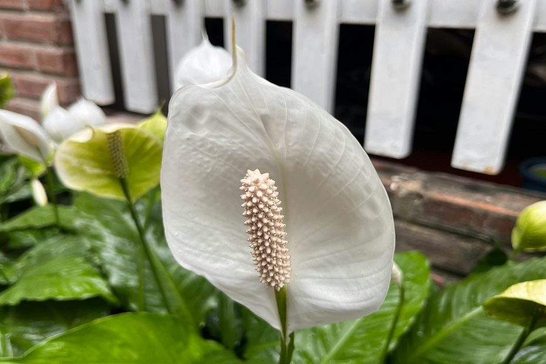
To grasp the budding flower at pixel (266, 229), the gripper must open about 1.7 cm.
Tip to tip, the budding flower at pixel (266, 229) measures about 5.4 cm.
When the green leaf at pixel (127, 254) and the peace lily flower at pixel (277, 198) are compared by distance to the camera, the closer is the peace lily flower.
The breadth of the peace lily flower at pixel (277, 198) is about 9.4 cm.
